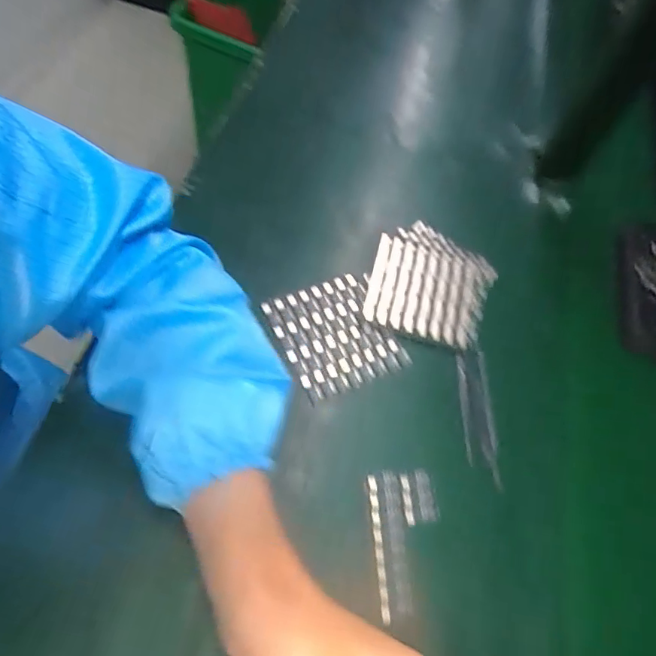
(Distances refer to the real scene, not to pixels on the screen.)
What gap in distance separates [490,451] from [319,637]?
237 millimetres

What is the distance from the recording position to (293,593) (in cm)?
23.8

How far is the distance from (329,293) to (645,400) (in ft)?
1.00

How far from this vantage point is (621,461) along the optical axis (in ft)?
1.49

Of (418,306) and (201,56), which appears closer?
(418,306)

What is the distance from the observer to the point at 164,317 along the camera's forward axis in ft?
1.03

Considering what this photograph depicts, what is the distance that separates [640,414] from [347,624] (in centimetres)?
36.7

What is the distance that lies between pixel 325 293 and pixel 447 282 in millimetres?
117

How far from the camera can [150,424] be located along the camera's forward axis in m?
0.28

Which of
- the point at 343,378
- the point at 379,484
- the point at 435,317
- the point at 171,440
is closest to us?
the point at 171,440

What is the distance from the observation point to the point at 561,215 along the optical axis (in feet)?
1.85

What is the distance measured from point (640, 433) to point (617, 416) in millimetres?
24

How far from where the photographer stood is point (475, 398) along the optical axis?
0.44 m

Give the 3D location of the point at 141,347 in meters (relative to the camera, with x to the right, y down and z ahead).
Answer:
(-0.112, 0.012, 0.319)

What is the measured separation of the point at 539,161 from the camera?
58.5cm

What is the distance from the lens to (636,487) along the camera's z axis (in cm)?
44.3

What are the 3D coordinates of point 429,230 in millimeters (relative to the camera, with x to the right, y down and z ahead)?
(101, -97, 525)

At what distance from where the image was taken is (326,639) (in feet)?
0.74

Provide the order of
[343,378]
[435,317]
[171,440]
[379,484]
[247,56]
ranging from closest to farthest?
[171,440] → [379,484] → [343,378] → [435,317] → [247,56]

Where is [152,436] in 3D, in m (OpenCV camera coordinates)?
(-0.093, 0.058, 0.280)

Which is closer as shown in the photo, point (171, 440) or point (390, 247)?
point (171, 440)

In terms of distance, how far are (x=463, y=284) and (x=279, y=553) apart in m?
0.32

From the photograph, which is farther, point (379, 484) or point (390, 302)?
point (390, 302)
